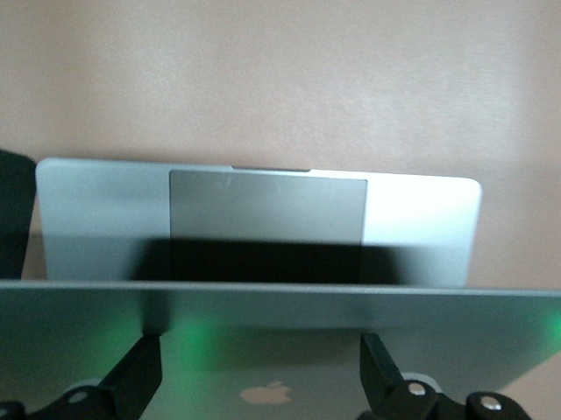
Point to the apple logo. Answer: (266, 393)
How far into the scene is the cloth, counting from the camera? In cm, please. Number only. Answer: no cloth in this image
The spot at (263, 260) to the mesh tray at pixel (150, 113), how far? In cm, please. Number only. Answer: not in the image
